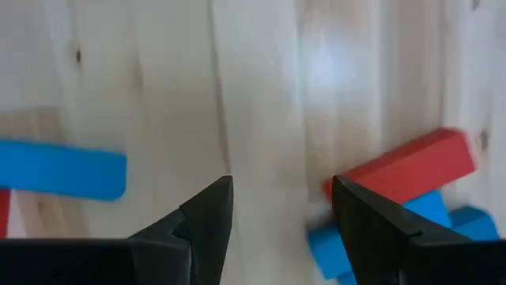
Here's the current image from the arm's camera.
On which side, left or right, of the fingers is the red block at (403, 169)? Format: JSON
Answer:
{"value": "right"}
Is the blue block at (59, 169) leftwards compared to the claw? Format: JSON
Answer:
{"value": true}
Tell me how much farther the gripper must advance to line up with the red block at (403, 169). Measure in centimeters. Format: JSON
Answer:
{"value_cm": 2.6}
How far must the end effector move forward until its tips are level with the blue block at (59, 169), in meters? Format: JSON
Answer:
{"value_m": 0.031}
